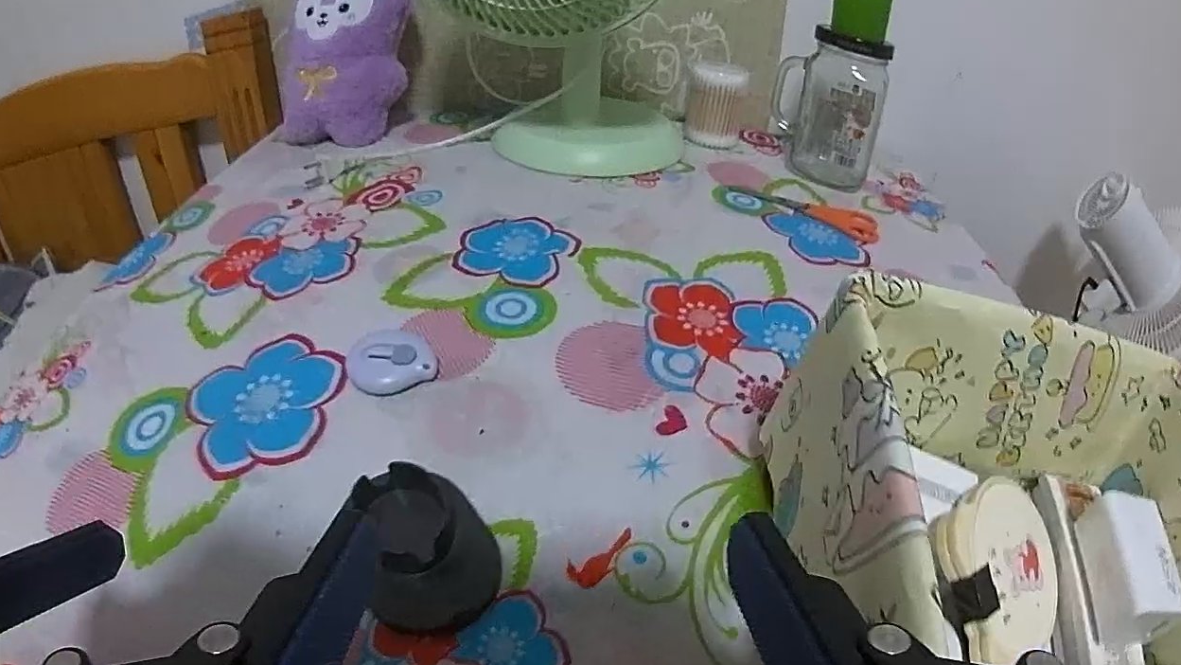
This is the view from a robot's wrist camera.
open gripper how much for the small lilac gadget located at (385,363) in cm? No need to be exact. Spell it out.
Four centimetres.

How far away from the viewer does the small lilac gadget located at (385,363) sit in cm? No need to be exact. Spell it out.
Twenty-seven centimetres.

